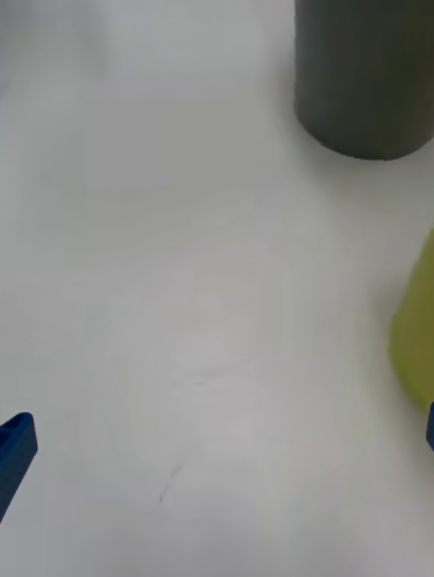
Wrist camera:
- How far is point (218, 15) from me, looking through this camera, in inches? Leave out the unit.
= 23.9
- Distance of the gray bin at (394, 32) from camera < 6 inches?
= no
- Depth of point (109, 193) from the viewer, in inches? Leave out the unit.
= 19.8
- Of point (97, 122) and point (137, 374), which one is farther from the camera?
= point (97, 122)
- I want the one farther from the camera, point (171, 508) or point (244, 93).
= point (244, 93)
